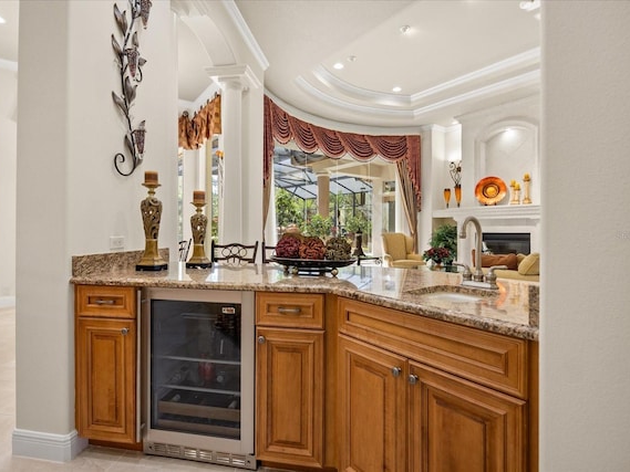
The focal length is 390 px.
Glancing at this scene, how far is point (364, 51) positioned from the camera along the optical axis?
5399 millimetres

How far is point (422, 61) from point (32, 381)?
5.79m

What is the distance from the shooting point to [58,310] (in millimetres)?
1857

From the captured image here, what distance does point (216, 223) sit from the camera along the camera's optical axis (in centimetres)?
612

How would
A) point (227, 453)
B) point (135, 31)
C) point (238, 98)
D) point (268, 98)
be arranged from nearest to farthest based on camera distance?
point (227, 453), point (135, 31), point (238, 98), point (268, 98)

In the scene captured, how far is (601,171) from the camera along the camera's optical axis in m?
0.84

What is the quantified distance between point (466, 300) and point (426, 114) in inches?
258

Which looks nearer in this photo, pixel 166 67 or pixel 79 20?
pixel 79 20

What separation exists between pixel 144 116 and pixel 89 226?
2.90 feet

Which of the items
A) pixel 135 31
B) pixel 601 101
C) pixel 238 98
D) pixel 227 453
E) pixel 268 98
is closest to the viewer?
pixel 601 101

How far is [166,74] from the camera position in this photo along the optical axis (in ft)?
9.05

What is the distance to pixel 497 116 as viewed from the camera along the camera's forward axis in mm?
6956

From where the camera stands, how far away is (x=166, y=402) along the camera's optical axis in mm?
1915

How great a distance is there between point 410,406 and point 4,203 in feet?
19.6

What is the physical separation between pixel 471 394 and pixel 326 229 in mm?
6356

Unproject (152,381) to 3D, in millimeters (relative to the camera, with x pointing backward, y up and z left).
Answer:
(-1901, -713, 795)

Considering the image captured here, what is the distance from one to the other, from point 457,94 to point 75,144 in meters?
6.42

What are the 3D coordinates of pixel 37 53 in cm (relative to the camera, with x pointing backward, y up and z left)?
(-187, 88, 134)

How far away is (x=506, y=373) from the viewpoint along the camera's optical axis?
109 cm

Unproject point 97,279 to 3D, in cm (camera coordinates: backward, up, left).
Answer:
(-188, -21, 105)

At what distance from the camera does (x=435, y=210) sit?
318 inches

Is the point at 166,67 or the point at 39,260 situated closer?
the point at 39,260

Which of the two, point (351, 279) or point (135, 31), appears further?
point (135, 31)
